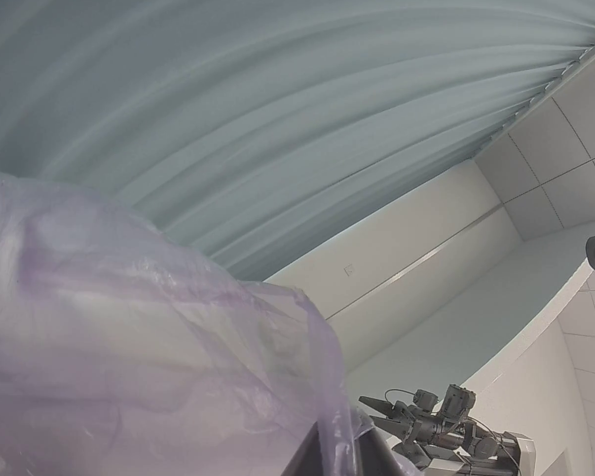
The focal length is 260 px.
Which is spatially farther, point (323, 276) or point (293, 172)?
point (323, 276)

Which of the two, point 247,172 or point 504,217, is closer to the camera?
point 247,172

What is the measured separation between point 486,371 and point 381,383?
2.436 ft

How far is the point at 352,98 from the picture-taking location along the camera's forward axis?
2.088 feet

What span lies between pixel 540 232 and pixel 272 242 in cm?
245.9

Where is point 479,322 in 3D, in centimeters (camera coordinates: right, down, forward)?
(114.5, 50.4, 130.1)

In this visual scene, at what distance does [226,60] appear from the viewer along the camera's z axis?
1.444 ft

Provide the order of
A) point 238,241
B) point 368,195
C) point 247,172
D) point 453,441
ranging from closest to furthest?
point 453,441
point 247,172
point 238,241
point 368,195

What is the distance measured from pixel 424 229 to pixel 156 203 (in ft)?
6.96

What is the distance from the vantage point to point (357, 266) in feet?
6.96

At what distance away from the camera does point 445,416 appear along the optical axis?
1.117ft

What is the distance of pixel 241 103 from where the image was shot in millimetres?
509

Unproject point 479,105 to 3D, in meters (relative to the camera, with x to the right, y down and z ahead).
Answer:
(0.874, -0.714, 1.048)

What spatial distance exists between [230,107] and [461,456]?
826 millimetres

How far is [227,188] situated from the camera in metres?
0.69

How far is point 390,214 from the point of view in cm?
217.4

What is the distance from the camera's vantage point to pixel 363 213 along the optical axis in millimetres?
2003

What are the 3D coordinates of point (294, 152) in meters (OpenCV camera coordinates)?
(-0.011, -0.240, 0.717)

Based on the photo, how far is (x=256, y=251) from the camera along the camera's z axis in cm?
133.3

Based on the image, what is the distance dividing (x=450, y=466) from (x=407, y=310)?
187.5 cm

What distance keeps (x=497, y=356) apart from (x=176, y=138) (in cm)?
144.4

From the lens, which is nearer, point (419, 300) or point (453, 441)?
point (453, 441)

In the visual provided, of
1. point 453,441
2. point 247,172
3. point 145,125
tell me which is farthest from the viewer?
point 247,172
